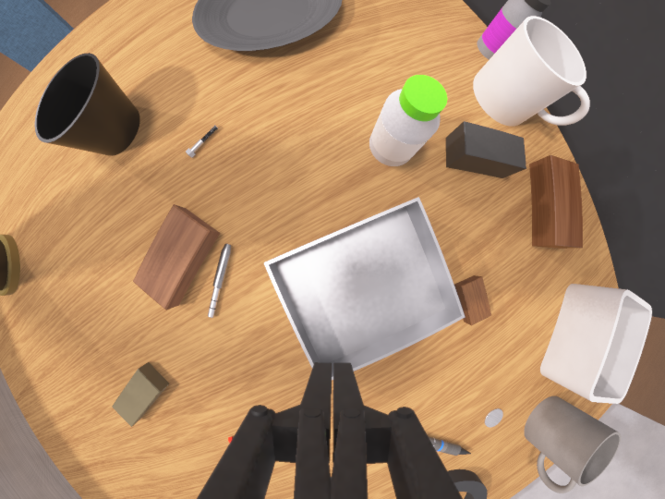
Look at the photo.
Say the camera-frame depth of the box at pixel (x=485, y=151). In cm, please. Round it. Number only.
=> 22
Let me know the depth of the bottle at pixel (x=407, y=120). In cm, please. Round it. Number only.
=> 18
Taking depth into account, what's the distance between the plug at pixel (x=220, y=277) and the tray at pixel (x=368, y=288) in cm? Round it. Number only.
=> 13
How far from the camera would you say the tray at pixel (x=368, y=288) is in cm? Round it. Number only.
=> 26
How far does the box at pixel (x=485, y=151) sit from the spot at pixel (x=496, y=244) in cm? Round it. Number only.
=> 10
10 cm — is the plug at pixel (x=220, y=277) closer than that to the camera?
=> Nope
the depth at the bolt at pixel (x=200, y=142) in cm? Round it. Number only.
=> 25
